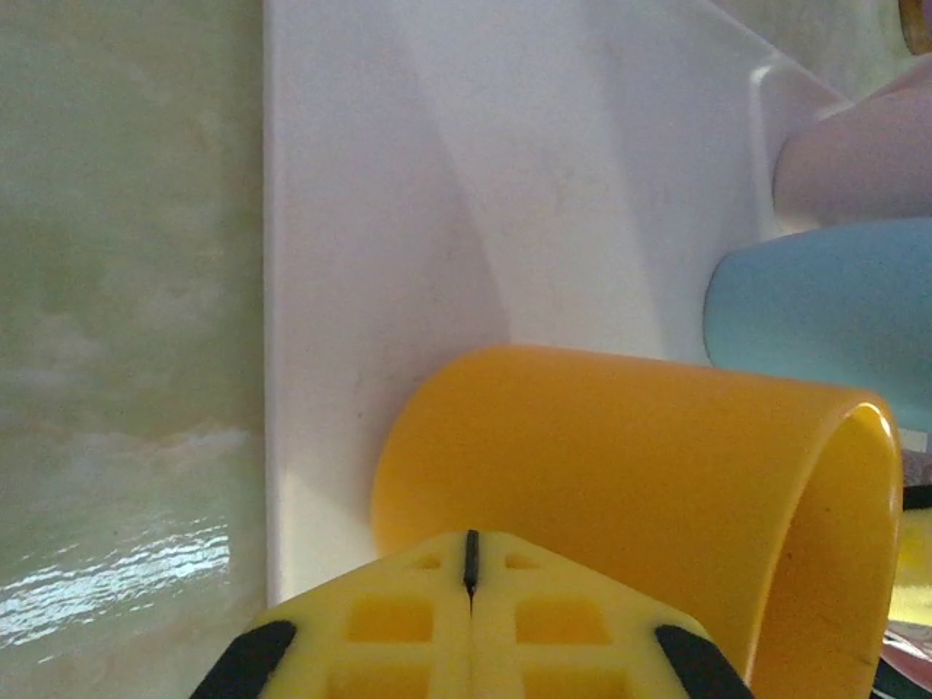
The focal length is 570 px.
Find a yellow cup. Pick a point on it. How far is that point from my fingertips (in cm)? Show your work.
Where the fingertips would meet: pixel (472, 528), depth ~ 9.5 cm
Yellow cup: pixel (736, 495), depth ~ 8.8 cm
Forward = object depth - fingertip depth = 8.8 - 9.5 = -0.7 cm
Right of the fingertips ~ 4.1 cm
Down from the fingertips ~ -0.7 cm
Straight-line distance = sqrt(forward**2 + right**2 + down**2) = sqrt((-0.7)**2 + 4.1**2 + (-0.7)**2) = 4.2 cm
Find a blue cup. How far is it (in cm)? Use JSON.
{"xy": [830, 305], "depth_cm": 20.9}
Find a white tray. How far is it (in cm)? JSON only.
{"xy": [497, 171], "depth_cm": 16.6}
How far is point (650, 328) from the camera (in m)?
0.228
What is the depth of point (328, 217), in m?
0.133
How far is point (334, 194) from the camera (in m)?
0.134
